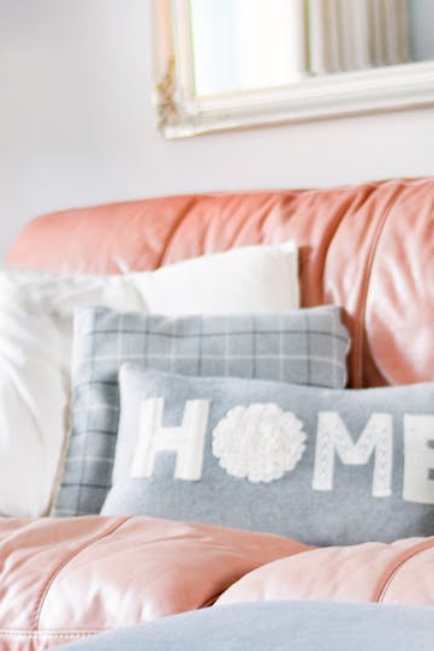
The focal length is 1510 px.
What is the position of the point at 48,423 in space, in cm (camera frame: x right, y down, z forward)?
(-27, 15, 237)

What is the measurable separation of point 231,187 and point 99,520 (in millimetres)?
1016

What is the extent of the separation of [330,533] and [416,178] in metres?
0.76

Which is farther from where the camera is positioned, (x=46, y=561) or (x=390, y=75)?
(x=390, y=75)

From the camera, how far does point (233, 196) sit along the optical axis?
269 cm

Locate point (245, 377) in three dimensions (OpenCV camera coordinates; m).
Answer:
(0.04, 0.08, 2.28)

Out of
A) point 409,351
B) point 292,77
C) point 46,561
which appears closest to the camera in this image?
point 46,561

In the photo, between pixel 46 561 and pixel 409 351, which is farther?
pixel 409 351

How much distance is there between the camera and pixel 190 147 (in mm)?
2954

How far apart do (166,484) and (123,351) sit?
274mm

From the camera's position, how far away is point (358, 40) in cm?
272

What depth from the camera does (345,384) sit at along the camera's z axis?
2316mm

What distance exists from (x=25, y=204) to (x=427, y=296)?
1.17 metres

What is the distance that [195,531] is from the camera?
1965 mm

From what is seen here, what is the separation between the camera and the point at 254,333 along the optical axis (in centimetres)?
232

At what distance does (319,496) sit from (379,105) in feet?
2.93

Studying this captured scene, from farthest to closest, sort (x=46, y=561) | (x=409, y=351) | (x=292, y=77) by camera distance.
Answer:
(x=292, y=77)
(x=409, y=351)
(x=46, y=561)

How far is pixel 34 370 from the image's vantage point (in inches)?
94.9

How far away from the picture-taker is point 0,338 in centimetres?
246

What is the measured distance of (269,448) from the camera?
2.11 m

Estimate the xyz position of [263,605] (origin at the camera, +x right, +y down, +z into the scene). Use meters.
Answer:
(0.04, 0.26, 1.43)

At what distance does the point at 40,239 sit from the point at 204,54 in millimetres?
486
